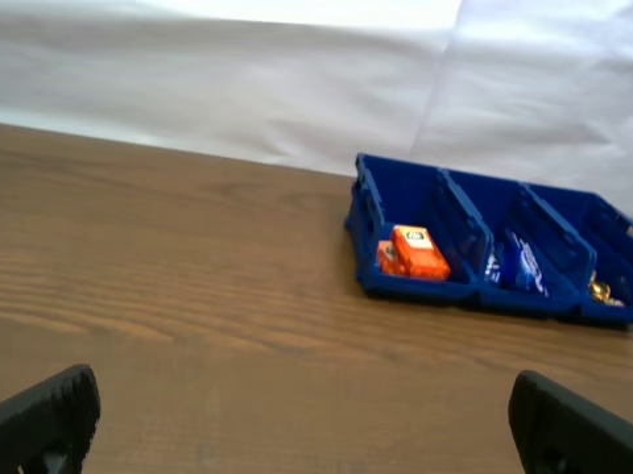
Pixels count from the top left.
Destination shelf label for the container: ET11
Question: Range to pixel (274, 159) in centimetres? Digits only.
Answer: 60.1

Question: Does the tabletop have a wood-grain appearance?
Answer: Yes, it does.

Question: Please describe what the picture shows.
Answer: The picture shows a row of blue bins holding small orange, blue and gold items on a brown surface, with a white sheet behind and dark gripper fingers at the lower corners.

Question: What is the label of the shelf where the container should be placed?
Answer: ET11

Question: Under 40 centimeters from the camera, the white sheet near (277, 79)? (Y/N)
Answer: N

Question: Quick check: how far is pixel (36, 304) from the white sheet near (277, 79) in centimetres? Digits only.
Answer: 37.7

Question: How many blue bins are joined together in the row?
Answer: There are three blue bins in the row.

